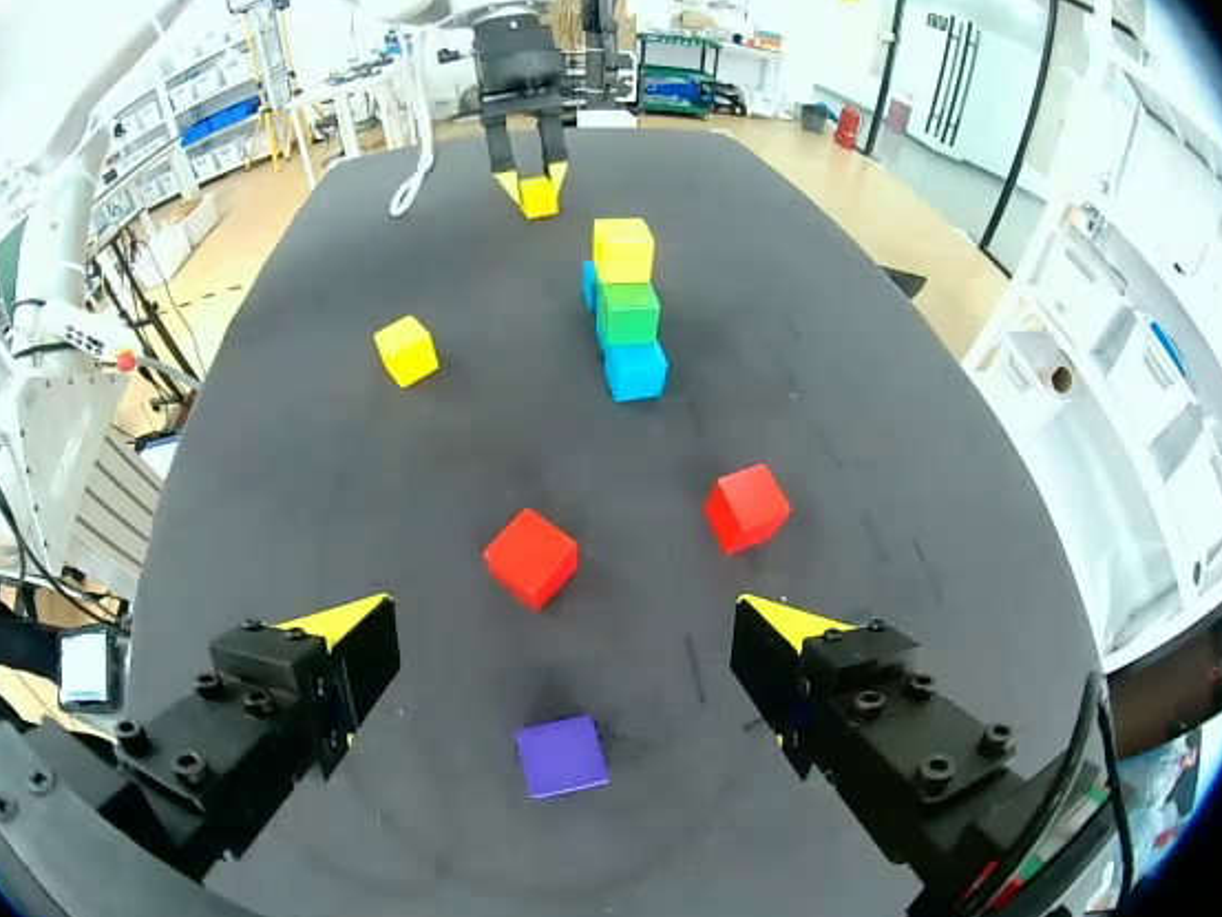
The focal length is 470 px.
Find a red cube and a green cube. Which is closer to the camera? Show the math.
Red cube: pixel (531, 555), depth ≈ 19.8 cm
Green cube: pixel (628, 306), depth ≈ 25.6 cm
Comparison: 19.8 < 25.6
Closer: red cube
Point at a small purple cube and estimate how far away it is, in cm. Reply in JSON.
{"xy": [560, 752], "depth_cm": 14.7}
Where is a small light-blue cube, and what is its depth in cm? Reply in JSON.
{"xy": [635, 365], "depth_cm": 27.0}
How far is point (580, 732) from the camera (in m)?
0.152
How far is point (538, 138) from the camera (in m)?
0.603
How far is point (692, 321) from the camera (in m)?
0.340
